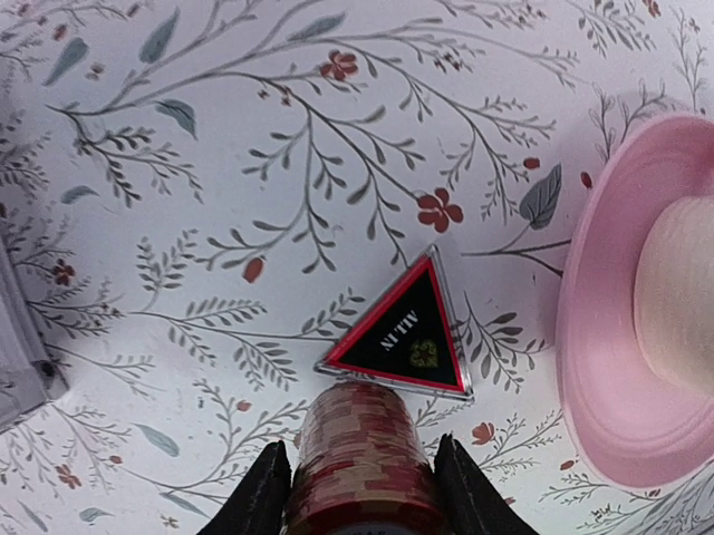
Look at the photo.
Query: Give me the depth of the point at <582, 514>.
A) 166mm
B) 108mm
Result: A
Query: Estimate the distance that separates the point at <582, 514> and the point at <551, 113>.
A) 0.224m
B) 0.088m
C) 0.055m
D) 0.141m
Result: A
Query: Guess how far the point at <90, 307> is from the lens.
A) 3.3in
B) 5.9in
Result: B
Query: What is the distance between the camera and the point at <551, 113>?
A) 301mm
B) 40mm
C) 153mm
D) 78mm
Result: C
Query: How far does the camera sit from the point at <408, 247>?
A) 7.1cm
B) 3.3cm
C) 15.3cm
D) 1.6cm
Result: C
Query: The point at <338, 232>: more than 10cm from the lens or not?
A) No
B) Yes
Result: B
